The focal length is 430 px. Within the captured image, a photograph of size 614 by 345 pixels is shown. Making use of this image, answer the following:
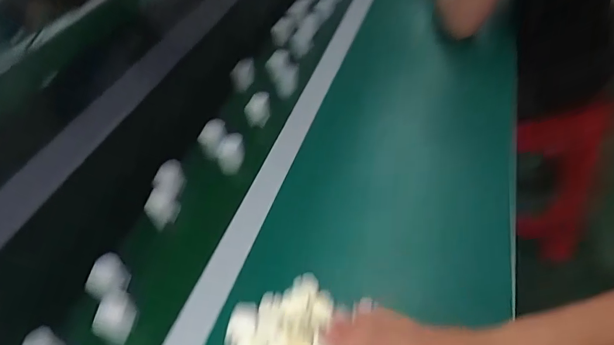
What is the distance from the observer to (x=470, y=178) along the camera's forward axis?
3.616ft

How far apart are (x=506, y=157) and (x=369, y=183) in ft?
1.201

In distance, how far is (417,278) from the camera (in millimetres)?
1172

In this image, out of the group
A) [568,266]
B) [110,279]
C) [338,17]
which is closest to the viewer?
[110,279]

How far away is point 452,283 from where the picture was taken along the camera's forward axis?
1191 millimetres

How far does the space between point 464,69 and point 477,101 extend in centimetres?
11.0

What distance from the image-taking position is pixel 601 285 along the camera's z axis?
131.6 cm

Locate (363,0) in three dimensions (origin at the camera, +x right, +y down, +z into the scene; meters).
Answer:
(0.146, -0.445, 1.111)

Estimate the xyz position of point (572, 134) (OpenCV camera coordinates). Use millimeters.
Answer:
(706, -102, 1141)

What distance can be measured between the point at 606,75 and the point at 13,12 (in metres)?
1.364

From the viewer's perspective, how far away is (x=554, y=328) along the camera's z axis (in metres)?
0.378

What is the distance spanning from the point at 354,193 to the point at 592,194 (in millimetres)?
754

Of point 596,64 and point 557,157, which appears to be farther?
point 557,157

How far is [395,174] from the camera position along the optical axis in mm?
1038

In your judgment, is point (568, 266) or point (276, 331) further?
point (568, 266)

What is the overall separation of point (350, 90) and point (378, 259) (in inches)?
19.72

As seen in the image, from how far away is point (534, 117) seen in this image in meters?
1.009

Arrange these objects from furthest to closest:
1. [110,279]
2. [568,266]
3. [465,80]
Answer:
[568,266], [465,80], [110,279]

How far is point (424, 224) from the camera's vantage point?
44.78 inches

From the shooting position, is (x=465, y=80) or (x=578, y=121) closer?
(x=465, y=80)

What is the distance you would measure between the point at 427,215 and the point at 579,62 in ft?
1.616

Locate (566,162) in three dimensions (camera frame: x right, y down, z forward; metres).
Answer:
(0.715, -0.027, 1.181)

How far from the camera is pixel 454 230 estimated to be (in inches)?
45.47
